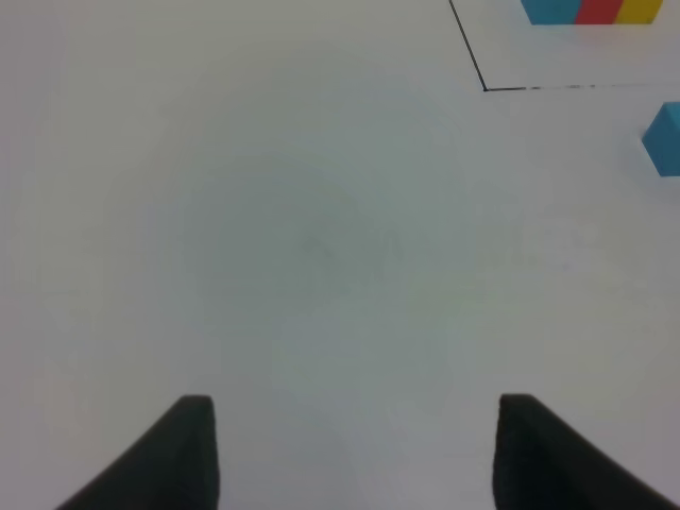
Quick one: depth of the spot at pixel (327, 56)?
559 millimeters
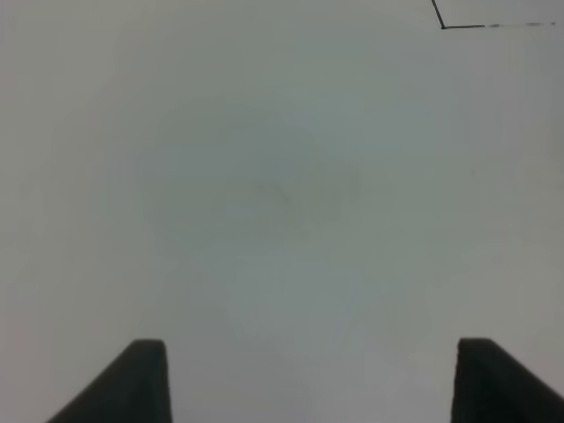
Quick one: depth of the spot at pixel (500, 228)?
433 millimeters
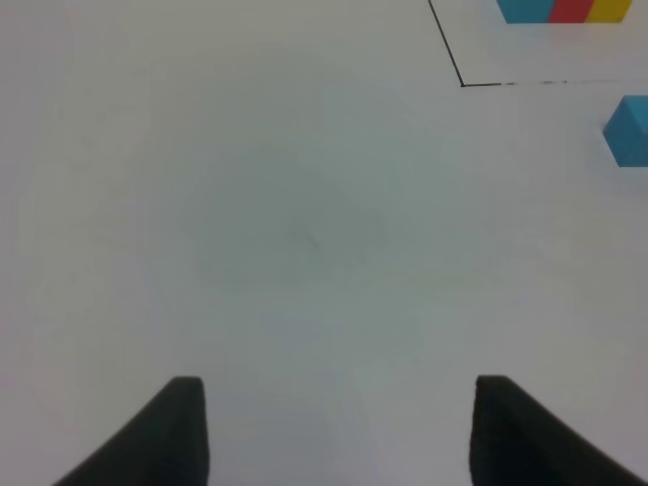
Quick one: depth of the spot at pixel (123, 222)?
433 millimeters
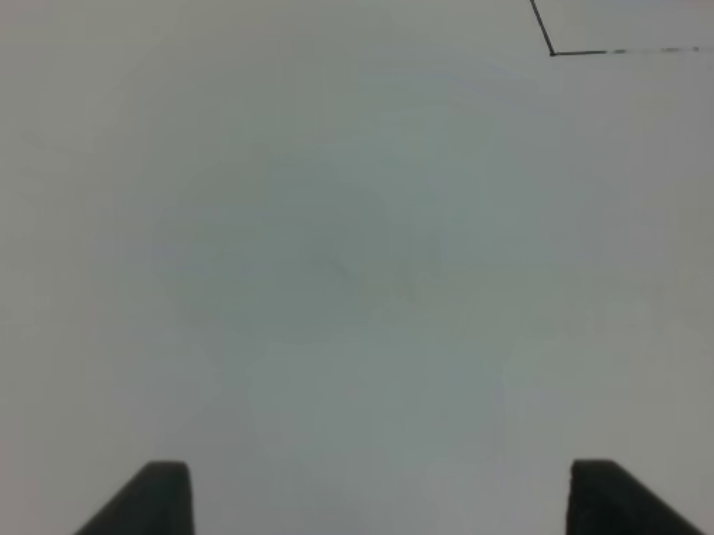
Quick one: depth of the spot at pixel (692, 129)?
519 millimeters
